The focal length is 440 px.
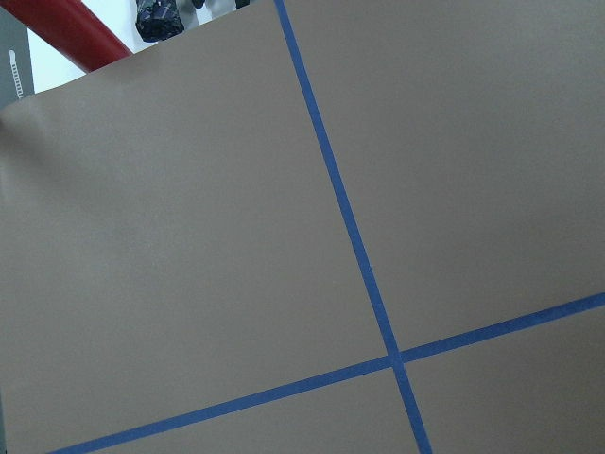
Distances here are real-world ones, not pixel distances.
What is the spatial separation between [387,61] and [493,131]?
0.409 feet

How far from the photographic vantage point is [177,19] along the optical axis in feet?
1.938

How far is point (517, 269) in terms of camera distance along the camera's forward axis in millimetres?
373

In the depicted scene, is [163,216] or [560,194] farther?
[163,216]

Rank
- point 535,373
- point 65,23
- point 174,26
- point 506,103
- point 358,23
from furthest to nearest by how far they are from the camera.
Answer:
point 174,26 → point 65,23 → point 358,23 → point 506,103 → point 535,373

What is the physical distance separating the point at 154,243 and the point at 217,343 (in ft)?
0.402

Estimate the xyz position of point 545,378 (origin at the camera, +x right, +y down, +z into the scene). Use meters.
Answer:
(0.195, 0.120, 0.352)

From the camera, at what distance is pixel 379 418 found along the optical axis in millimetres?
372

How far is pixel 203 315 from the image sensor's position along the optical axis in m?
0.423

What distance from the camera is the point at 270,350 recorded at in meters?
0.402

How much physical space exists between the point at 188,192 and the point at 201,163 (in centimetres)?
3.4

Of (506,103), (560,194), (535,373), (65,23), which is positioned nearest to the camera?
(535,373)

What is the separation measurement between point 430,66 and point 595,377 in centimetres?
30.6

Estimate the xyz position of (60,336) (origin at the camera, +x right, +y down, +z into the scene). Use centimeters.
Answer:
(-24.8, 10.9, 45.0)

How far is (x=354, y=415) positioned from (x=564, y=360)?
0.177 metres

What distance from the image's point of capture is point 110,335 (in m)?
0.438

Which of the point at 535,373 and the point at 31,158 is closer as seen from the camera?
the point at 535,373

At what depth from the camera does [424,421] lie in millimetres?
364

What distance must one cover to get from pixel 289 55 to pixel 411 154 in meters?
0.169

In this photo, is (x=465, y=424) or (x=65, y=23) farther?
(x=65, y=23)

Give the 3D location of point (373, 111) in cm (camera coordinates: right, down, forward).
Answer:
(6.9, -11.6, 42.9)

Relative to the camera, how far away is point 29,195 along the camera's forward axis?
1.621ft

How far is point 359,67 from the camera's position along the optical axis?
44.2cm
